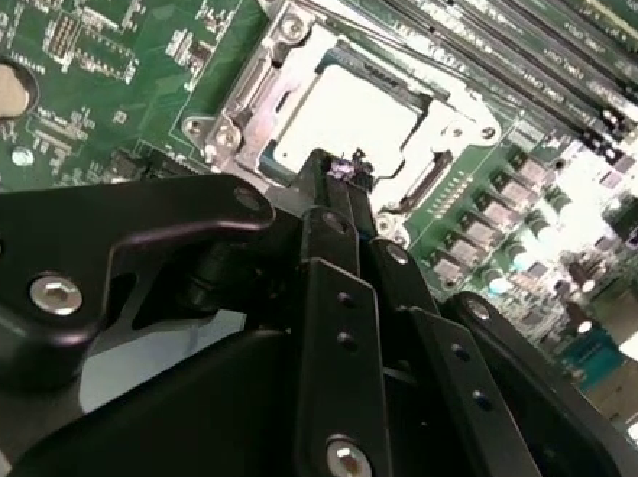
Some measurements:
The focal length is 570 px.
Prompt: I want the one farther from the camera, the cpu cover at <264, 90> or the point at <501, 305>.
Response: the point at <501, 305>

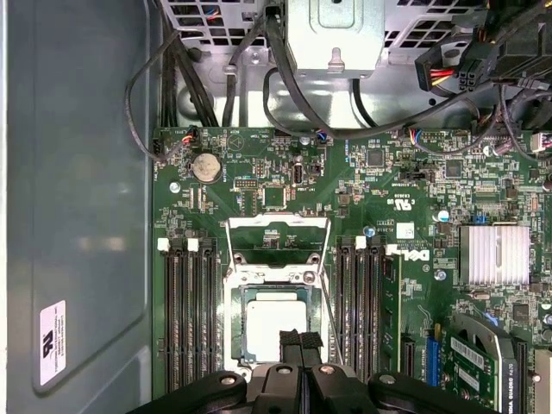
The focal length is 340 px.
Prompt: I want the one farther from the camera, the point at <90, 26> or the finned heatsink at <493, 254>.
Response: the finned heatsink at <493, 254>

